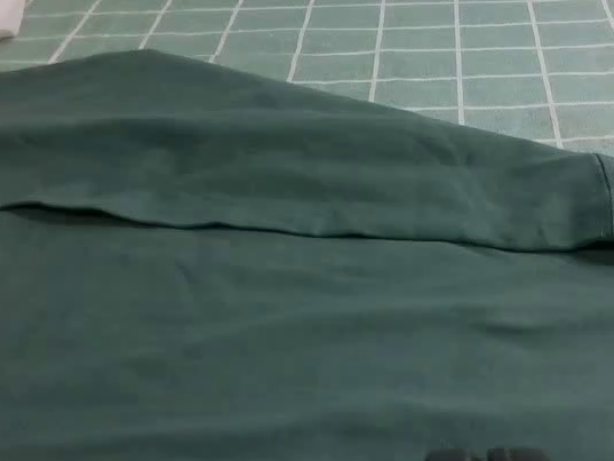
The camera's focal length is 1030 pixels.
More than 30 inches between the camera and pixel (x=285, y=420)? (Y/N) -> N
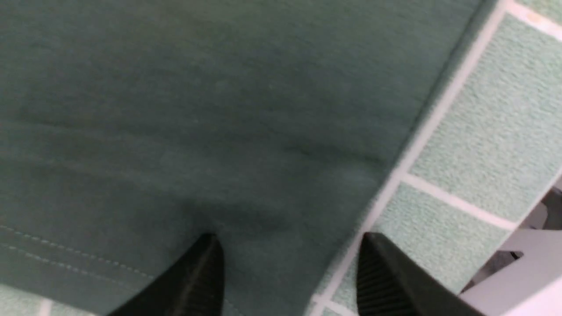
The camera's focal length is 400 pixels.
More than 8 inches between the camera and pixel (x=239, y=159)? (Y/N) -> N
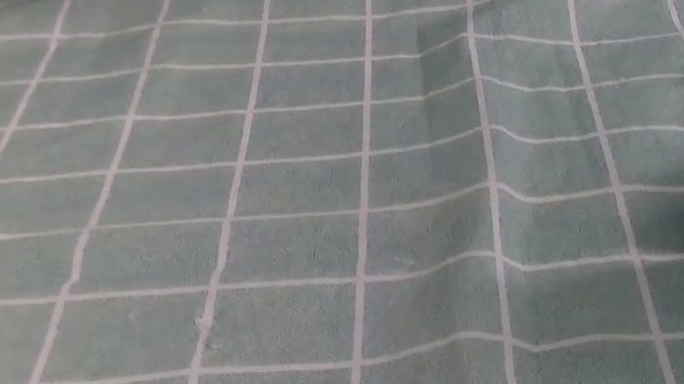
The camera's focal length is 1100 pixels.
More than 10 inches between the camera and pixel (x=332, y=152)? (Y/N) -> Y
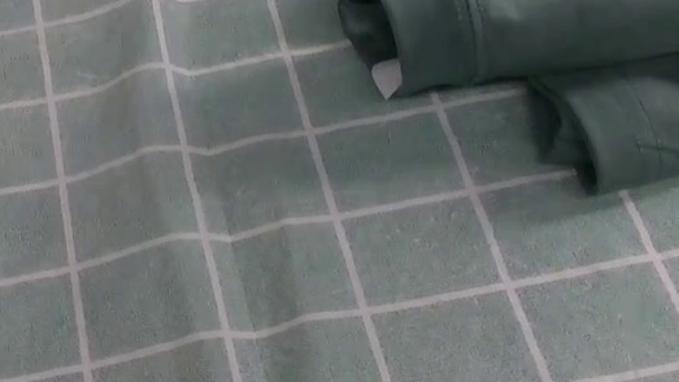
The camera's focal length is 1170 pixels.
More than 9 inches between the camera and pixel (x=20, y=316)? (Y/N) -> Y
